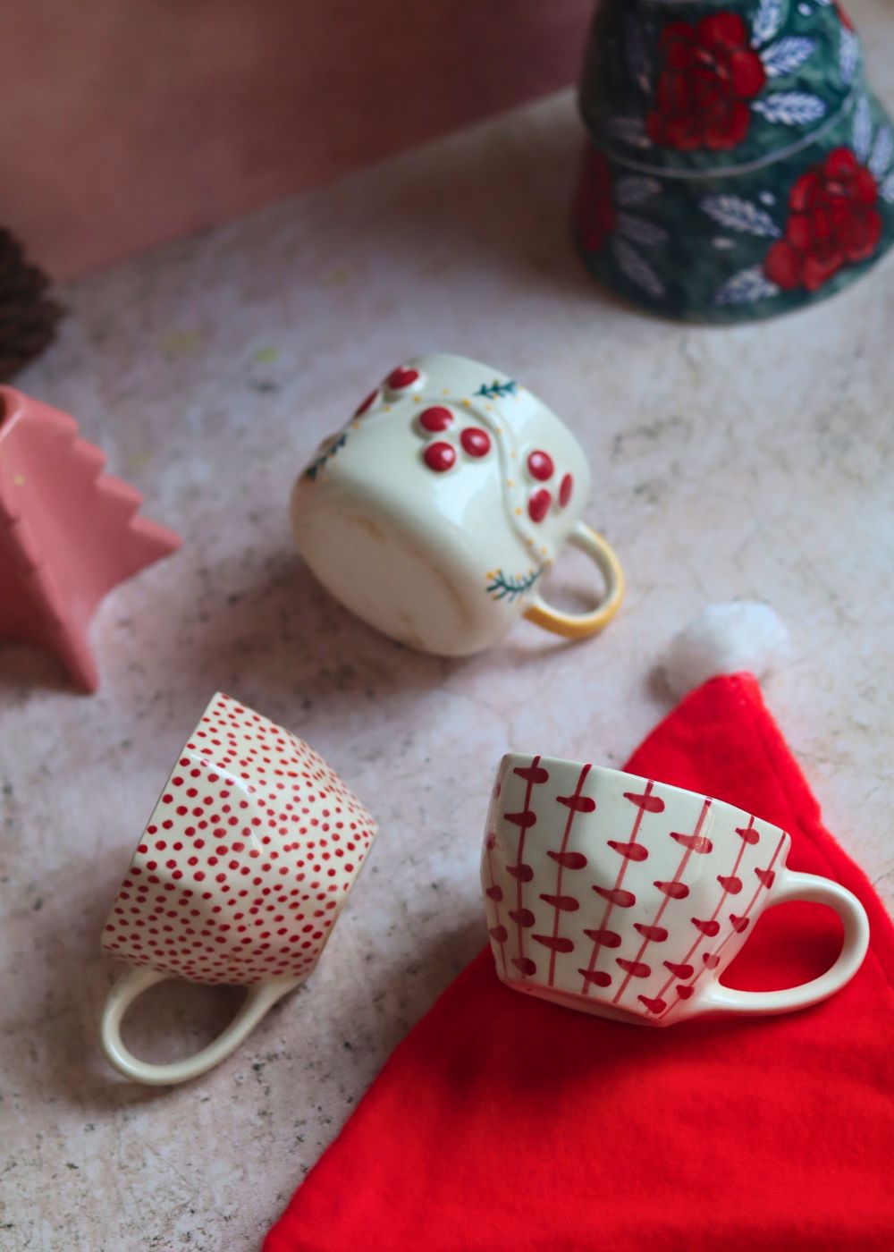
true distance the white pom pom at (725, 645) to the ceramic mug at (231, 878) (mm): 183
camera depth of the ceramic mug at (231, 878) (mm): 527
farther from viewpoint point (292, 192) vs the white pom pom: point (292, 192)
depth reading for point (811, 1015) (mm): 532
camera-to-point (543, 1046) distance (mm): 540
